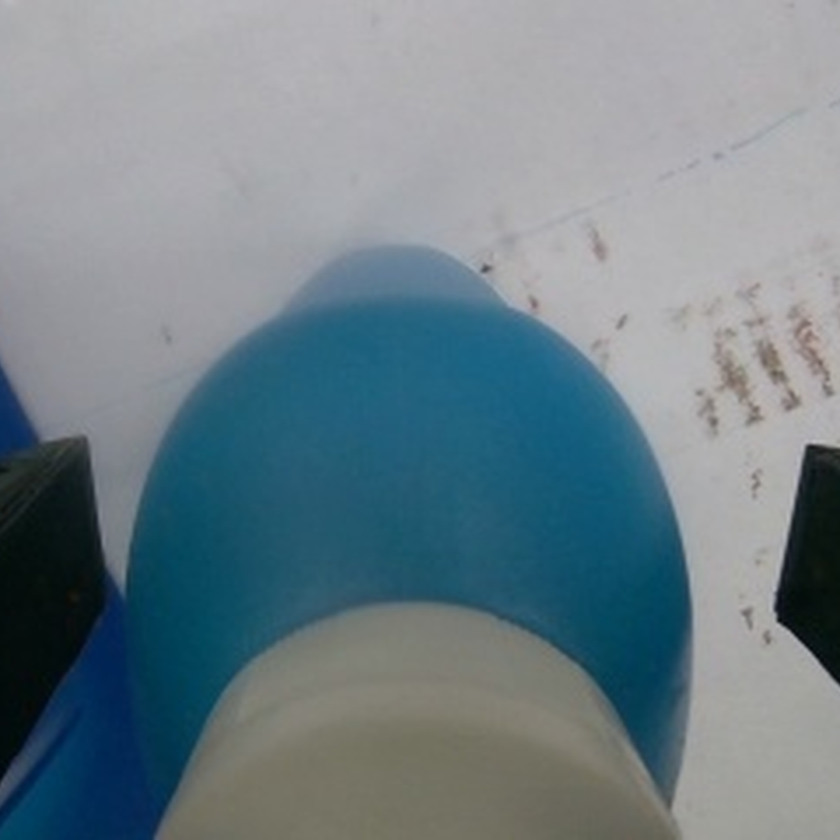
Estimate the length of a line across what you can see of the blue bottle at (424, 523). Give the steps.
Actual size ≈ 4.7 cm
Opposite edges: (138, 522), (677, 525)
Size in pixels = √((677 - 138)² + (525 - 522)²) = 539 px
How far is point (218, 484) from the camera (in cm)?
6.2
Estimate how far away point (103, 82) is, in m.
0.20
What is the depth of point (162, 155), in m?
0.21
